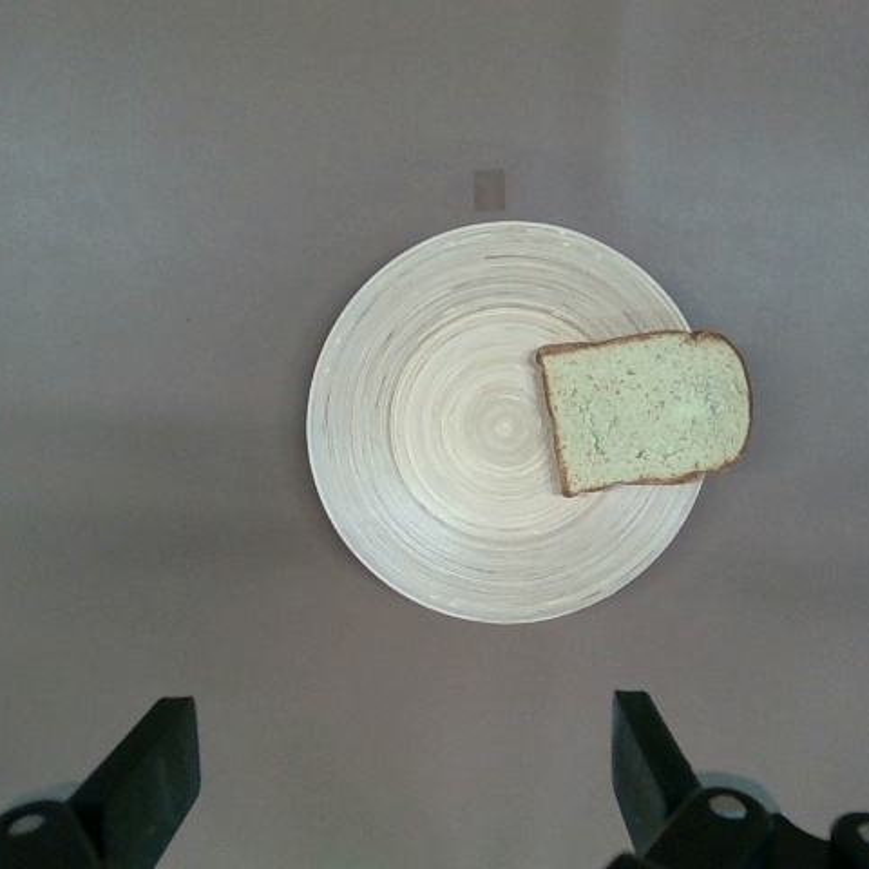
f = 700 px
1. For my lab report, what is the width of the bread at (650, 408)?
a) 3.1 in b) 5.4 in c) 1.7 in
b) 5.4 in
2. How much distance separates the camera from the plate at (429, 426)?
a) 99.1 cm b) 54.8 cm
b) 54.8 cm
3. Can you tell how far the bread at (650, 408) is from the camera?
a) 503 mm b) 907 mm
a) 503 mm
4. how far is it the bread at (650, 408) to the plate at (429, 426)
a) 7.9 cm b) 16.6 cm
b) 16.6 cm
